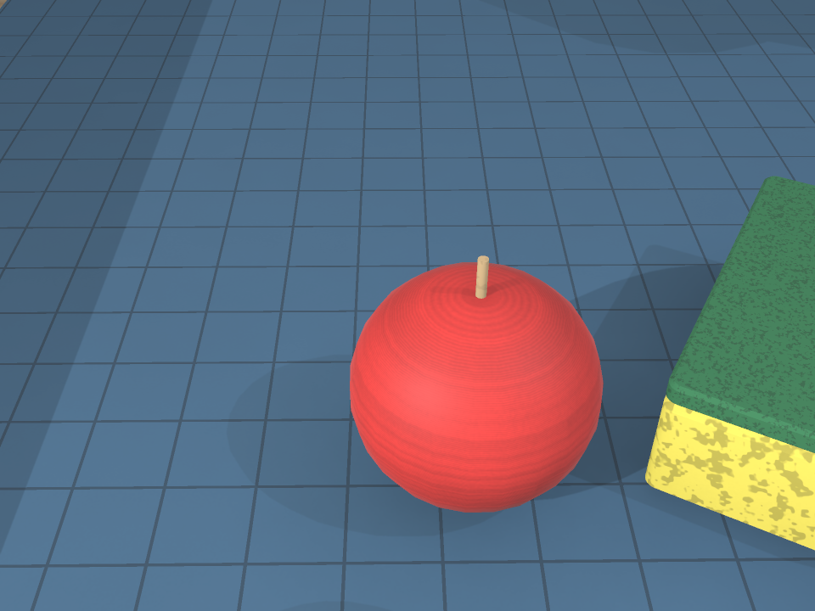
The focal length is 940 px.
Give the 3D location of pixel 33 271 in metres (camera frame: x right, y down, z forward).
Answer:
(-0.124, -0.011, 0.313)

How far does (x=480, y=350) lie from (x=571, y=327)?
0.03 m

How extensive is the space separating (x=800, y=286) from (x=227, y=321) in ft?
0.55

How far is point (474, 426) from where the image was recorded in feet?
0.66

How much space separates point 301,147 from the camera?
0.38 metres

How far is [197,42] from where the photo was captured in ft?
1.49

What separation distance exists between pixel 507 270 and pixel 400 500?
0.213 feet

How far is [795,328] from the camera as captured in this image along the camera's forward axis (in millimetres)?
235

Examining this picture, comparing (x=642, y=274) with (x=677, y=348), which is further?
(x=642, y=274)

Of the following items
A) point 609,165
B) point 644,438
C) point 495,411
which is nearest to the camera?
point 495,411

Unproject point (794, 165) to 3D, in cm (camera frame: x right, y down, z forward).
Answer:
(15.1, -5.4, 36.7)

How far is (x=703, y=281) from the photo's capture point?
310mm

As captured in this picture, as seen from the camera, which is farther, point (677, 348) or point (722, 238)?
point (722, 238)

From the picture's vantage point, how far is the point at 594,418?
0.22 meters

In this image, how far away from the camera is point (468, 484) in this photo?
0.21 meters

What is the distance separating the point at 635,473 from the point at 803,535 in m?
0.04

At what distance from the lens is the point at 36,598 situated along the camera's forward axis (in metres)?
0.22

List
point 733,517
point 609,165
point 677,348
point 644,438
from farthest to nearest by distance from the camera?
point 609,165
point 677,348
point 644,438
point 733,517

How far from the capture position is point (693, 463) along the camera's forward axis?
0.23m

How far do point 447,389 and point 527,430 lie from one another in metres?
0.02

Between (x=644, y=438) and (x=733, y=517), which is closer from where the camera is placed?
(x=733, y=517)

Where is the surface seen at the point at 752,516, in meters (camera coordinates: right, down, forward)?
(0.084, 0.051, 0.229)
